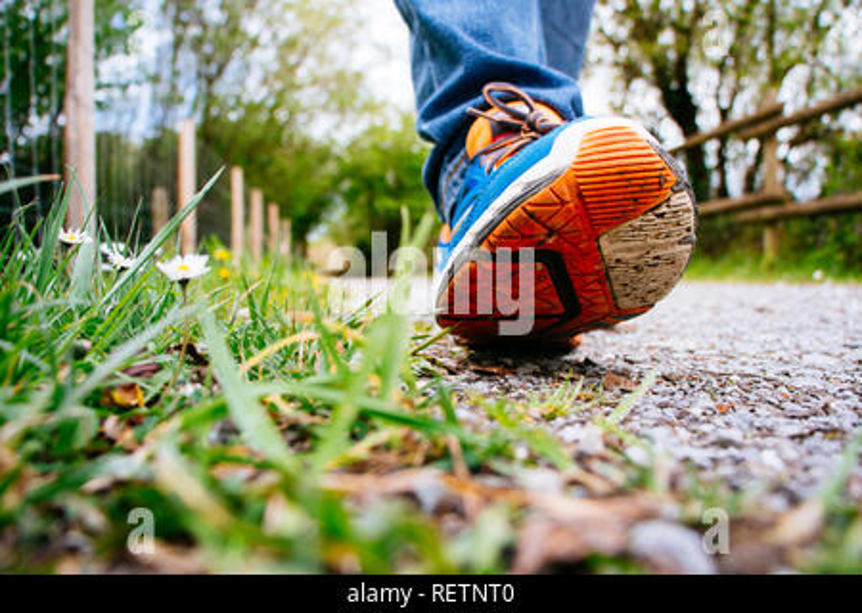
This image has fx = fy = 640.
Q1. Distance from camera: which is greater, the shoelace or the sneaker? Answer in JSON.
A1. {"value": "shoelace"}

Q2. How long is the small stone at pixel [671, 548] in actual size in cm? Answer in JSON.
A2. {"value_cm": 2.4}

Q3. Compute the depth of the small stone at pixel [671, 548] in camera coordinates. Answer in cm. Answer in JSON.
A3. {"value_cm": 16.7}

